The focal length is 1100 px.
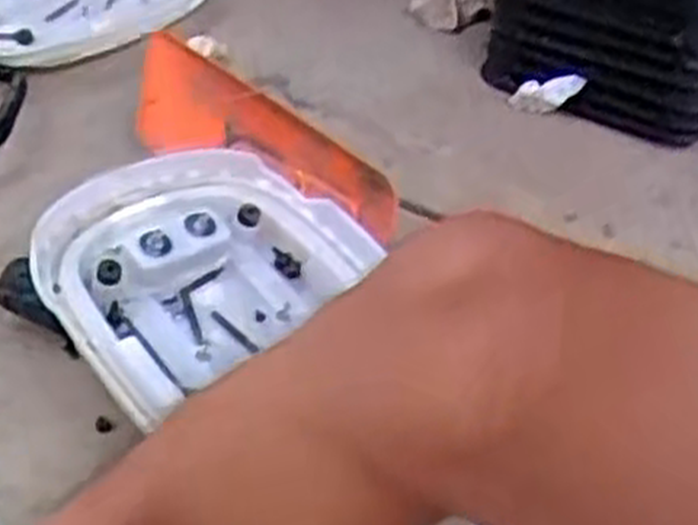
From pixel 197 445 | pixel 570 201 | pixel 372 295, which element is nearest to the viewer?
pixel 372 295

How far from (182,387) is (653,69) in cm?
65.4

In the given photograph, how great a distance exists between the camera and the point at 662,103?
1.207 meters

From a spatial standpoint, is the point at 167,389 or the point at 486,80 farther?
the point at 486,80

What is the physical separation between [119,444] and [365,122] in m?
0.546

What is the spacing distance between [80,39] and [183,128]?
23.9 centimetres

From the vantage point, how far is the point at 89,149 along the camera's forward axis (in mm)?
1180

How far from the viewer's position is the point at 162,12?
133.0cm

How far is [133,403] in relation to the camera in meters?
0.779

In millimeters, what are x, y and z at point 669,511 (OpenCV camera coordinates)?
(109, 84, 390)

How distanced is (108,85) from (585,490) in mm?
899

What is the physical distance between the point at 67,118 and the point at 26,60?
99 millimetres

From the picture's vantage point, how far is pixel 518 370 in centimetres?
38.2

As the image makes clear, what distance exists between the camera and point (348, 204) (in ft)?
3.325

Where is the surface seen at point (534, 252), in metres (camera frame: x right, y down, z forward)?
(0.065, -0.004, 0.396)

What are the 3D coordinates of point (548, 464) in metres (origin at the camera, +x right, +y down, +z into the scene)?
(0.068, 0.069, 0.387)

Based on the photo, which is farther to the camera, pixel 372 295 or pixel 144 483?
pixel 144 483

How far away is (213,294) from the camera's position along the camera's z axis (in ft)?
2.899

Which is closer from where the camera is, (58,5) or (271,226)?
(271,226)

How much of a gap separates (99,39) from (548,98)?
0.519m

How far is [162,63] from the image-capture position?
43.22 inches

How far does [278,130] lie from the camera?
3.608ft

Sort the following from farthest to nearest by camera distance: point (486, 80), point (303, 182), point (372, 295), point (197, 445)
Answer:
point (486, 80) > point (303, 182) > point (197, 445) > point (372, 295)
